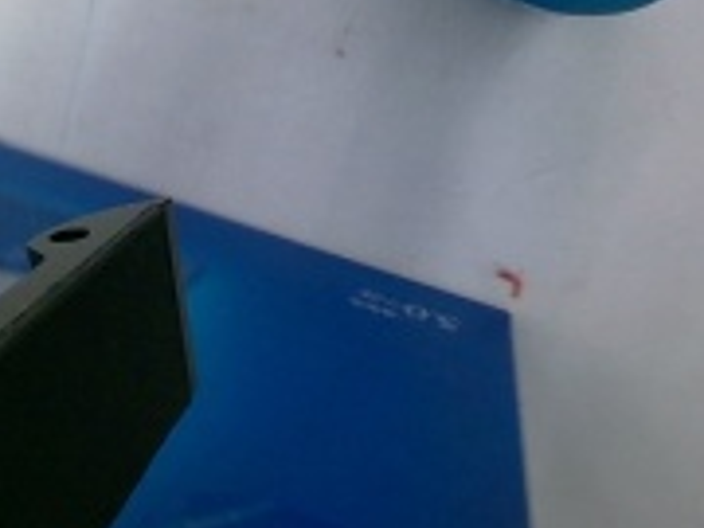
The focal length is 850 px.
The actual distance between point [440, 299] and point [260, 99] is close to 86 millimeters.
Point [260, 99] appears at a camera distance of 276 millimeters.
The distance between the lens and point [596, 342] is 286 millimeters.
The distance between the lens and point [361, 205] is 282 millimeters.
Measured from the camera, point [537, 162] is 270 millimeters away.
The distance between the lens and point [440, 299] is 277 millimeters.
From the lens, point [627, 220] is about 271 millimeters away.
Point [162, 107] has a depth from the camera of 281 millimeters.
